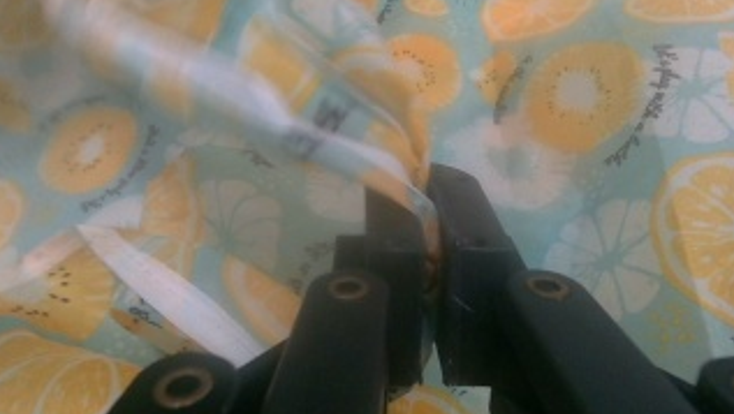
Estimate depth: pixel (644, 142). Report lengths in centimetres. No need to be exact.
It's about 16 cm away.

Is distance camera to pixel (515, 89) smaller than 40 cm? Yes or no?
Yes.

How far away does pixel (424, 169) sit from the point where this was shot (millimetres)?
It's about 127 mm away.

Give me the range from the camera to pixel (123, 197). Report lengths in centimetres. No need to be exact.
Depth: 19 cm.

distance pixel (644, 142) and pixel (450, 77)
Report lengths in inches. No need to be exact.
About 3 in apart.

